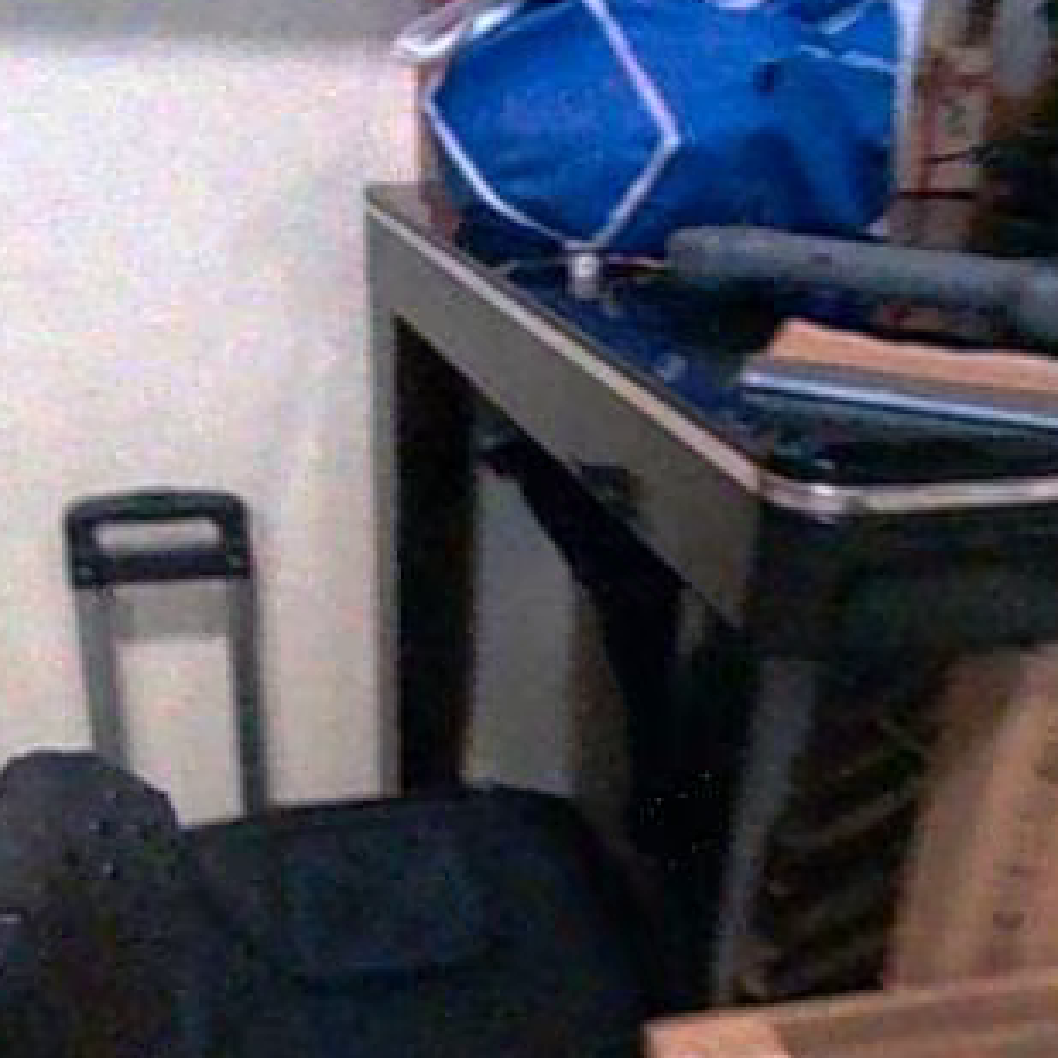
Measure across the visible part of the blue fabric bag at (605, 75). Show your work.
Actual size ≈ 27.1 cm
Endpoints: (443, 75), (902, 75)
Size in the image = 902 - 443 = 459 px
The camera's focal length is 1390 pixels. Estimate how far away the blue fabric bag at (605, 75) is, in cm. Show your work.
Depth = focal length × actual size / size in the image = 1390 × 27.1 / 459 = 82.1 cm
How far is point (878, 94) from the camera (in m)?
0.810
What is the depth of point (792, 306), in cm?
66.6
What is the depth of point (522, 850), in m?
1.029
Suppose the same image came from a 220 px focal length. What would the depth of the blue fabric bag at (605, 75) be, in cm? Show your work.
Depth = focal length × actual size / size in the image = 220 × 27.1 / 459 = 13.0 cm
